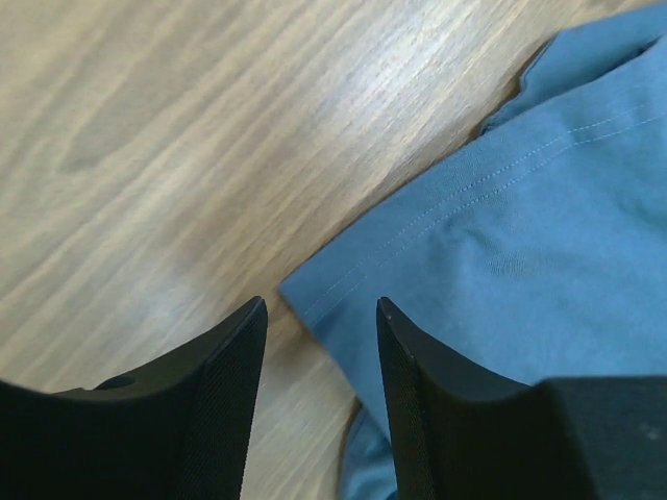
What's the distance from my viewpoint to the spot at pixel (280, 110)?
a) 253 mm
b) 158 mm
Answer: b)
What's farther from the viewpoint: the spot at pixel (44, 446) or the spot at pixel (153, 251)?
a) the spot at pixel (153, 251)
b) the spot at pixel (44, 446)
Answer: a)
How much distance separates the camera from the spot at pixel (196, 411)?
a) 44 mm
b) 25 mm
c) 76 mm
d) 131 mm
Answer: c)
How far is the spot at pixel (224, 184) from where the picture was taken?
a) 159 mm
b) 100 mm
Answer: a)
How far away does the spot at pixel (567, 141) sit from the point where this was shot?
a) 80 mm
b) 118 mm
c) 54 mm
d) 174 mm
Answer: d)
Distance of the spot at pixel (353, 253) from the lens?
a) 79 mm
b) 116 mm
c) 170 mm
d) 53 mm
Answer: c)
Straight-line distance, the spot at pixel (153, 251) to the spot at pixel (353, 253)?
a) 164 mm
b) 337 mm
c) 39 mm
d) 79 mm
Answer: d)
